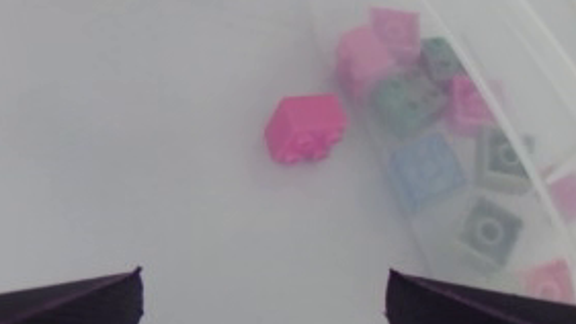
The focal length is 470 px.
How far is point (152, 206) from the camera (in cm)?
21.0
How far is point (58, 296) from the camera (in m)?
0.074
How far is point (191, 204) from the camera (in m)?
0.217
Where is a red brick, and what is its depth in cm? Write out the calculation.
Position in the image: (304, 132)
Edge pixels: (262, 134), (344, 126)
Apparent size = sqrt((344 - 262)^2 + (134 - 126)^2) = 82 px
Real size ≈ 4.1 cm
Depth = focal length * real size / apparent size = 470 * 4.1 / 82 = 23.5 cm
